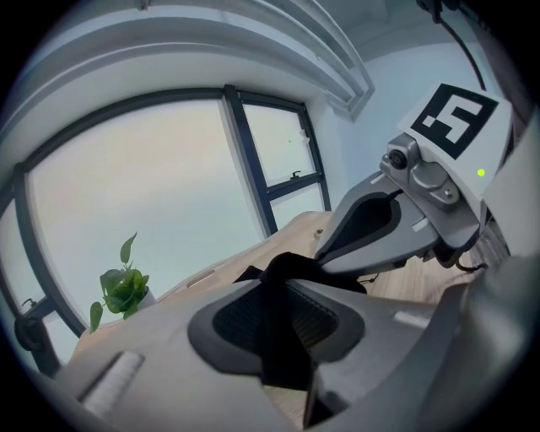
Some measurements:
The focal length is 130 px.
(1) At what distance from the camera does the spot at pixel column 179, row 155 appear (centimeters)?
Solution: 61.4 cm
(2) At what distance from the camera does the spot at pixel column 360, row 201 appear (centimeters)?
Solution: 10.6 cm
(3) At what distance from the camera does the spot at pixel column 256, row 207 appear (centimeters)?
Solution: 92.2 cm
